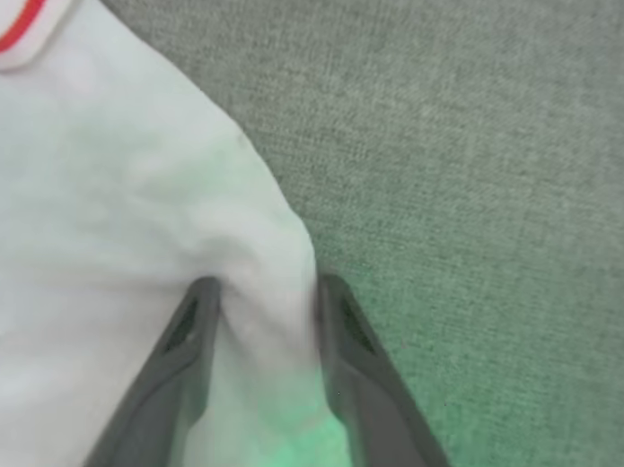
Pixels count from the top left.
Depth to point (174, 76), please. 8.9 cm
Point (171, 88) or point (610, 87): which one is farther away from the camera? Point (610, 87)
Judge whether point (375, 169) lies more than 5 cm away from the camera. Yes
